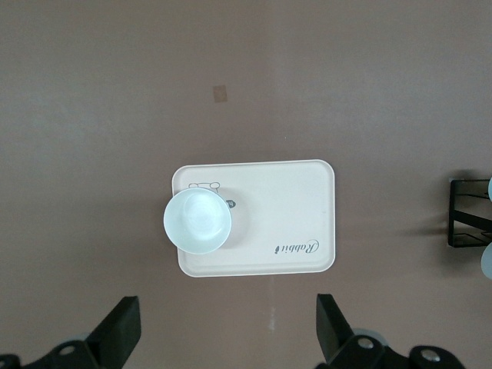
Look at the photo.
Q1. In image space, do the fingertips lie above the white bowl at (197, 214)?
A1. no

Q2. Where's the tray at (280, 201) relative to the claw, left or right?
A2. right

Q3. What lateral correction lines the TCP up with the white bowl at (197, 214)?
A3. left by 8.7 centimetres

